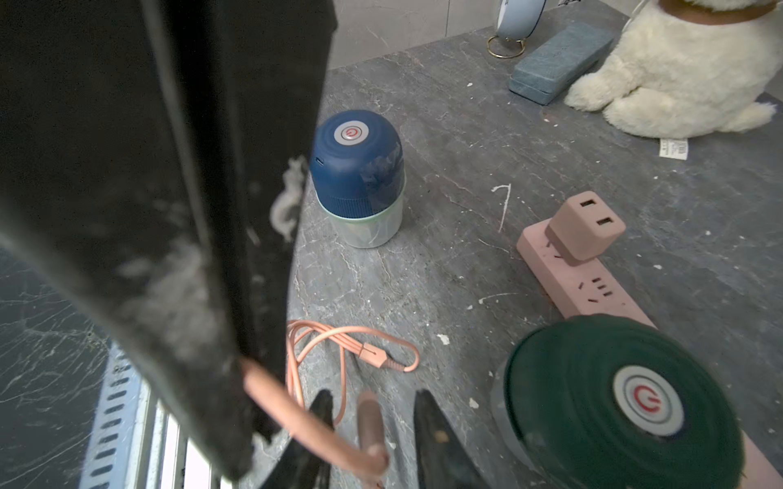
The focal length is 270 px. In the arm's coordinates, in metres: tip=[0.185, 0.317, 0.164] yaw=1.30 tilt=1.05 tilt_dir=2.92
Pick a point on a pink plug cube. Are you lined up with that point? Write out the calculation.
Pink plug cube: pixel (587, 228)
Where the gripper would land if it went straight down: (392, 422)
Offset right in the image ≈ 0.153 m
Offset up in the image ≈ 0.116 m
Image right, in the arm's axes = (cos(yaw), sin(yaw)) = (cos(1.30), sin(1.30)) = (0.267, 0.964)
Image up, in the arm's axes = (-sin(yaw), cos(yaw)) = (-0.964, 0.267)
Move = offset right × image right + offset up × image up = 0.153 × (0.267, 0.964) + 0.116 × (-0.964, 0.267) = (-0.071, 0.178) m
Goal = tip + move = (0.185, 0.317) + (-0.071, 0.178) = (0.114, 0.495) m
Distance to move = √((-0.071)² + 0.178²) = 0.192 m
Lined up (within 0.02 m)? 0.192 ≥ 0.02, so no
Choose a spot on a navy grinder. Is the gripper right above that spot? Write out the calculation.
Navy grinder: pixel (356, 169)
Where the gripper would land if it went straight down: (392, 422)
Offset right in the image ≈ -0.022 m
Offset up in the image ≈ 0.154 m
Image right, in the arm's axes = (cos(yaw), sin(yaw)) = (cos(1.30), sin(1.30)) = (0.267, 0.964)
Image up, in the arm's axes = (-sin(yaw), cos(yaw)) = (-0.964, 0.267)
Move = offset right × image right + offset up × image up = -0.022 × (0.267, 0.964) + 0.154 × (-0.964, 0.267) = (-0.154, 0.020) m
Goal = tip + move = (0.185, 0.317) + (-0.154, 0.020) = (0.031, 0.337) m
Distance to move = √((-0.154)² + 0.020²) = 0.155 m
Lined up (within 0.02 m)? 0.155 ≥ 0.02, so no
